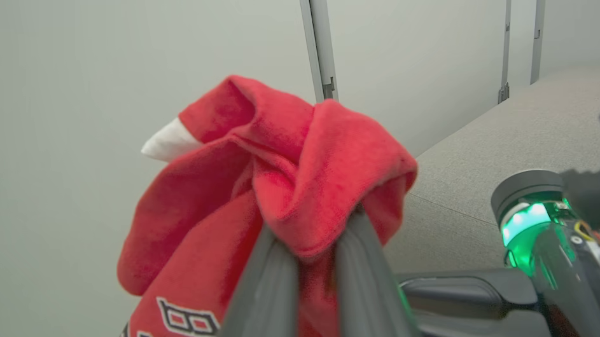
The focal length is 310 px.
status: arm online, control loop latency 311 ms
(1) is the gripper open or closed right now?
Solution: Mostly closed, pinching fabric
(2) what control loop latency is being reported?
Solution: 311 ms
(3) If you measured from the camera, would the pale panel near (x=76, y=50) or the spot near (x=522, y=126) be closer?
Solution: The pale panel, I think.
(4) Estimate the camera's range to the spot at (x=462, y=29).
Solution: Depth: 105 centimeters.
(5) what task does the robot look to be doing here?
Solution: Picking up or holding a red cloth item
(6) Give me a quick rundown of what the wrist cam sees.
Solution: Two grey gripper fingers are pinching a bunched red cloth with a white tip and some white-outlined lettering near the bottom. Behind it are pale panels and a grey textured surface. On the right there's a dark grey piece of hardware with a glowing green light.
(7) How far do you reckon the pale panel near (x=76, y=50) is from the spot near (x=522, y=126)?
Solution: I'd say 79 centimeters.
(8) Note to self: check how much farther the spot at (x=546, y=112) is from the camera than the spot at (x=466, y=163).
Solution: Something like 9 centimeters.
